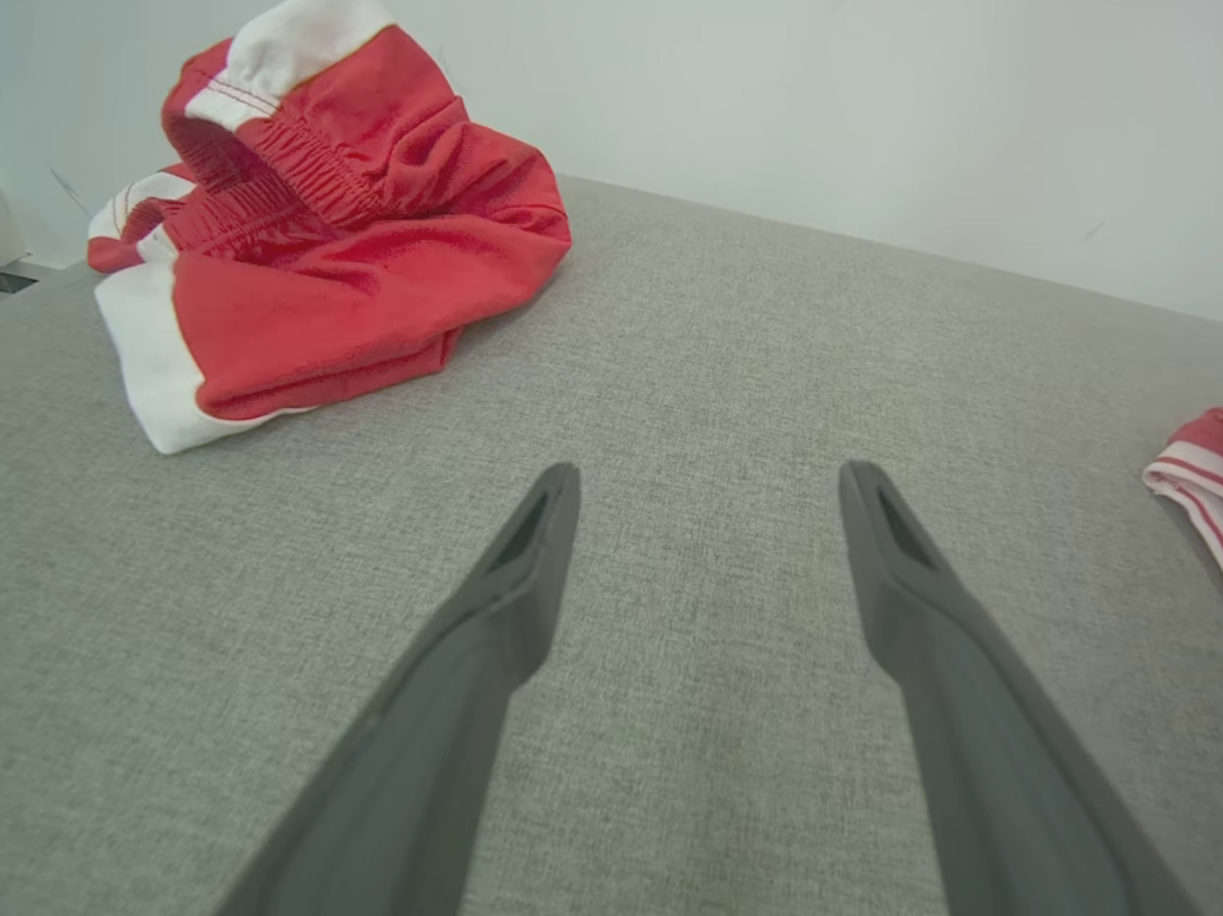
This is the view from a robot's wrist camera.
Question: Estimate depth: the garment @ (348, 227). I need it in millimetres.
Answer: About 223 mm.

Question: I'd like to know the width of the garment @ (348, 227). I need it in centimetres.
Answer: Just about 14.7 cm.

